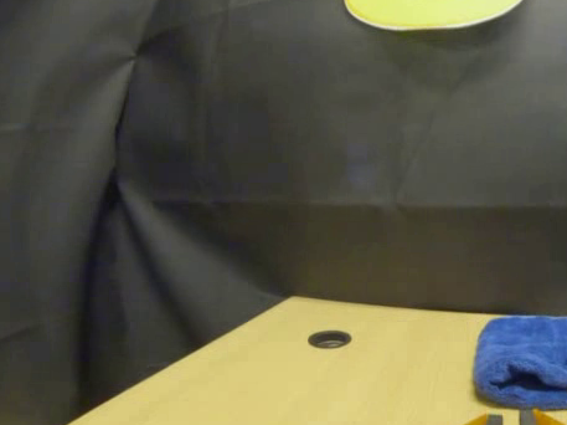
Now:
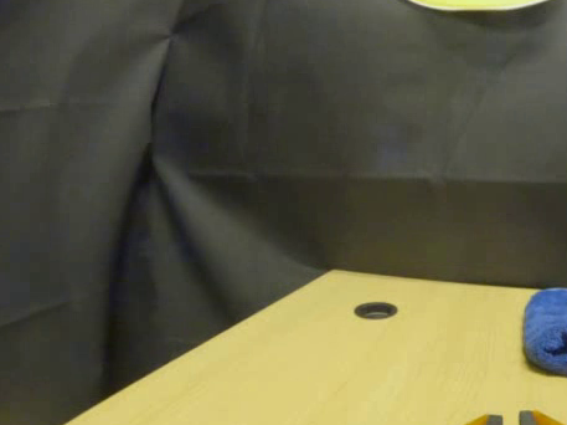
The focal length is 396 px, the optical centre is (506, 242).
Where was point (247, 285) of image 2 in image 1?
[210, 310]
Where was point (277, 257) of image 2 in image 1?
[238, 284]
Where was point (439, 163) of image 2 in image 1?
[392, 187]
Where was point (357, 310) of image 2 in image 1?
[312, 338]
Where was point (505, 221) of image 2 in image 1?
[460, 246]
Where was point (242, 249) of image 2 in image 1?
[204, 275]
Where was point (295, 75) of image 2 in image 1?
[251, 99]
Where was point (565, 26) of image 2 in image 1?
[520, 42]
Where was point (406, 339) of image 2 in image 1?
[358, 368]
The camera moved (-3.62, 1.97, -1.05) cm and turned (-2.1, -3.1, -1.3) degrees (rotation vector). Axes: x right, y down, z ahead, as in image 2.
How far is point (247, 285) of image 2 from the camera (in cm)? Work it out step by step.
Match in image 1: (210, 310)
Lens distortion: too large to triangulate
Estimated depth ≈ 61.8 cm
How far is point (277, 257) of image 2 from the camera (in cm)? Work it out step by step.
Match in image 1: (238, 284)
Lens distortion: too large to triangulate
Estimated depth ≈ 62.8 cm
